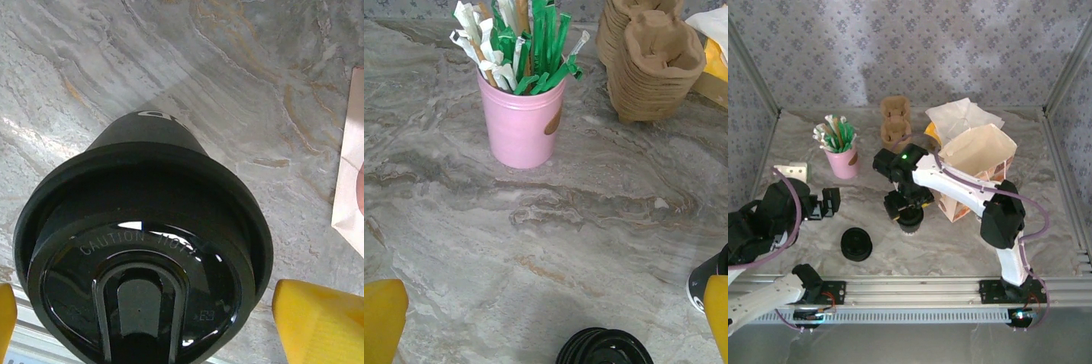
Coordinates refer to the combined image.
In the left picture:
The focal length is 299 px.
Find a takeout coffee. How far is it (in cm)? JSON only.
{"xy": [145, 252], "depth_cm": 8.2}
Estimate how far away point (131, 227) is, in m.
0.077
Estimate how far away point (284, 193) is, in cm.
21.0
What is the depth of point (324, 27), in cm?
16.2
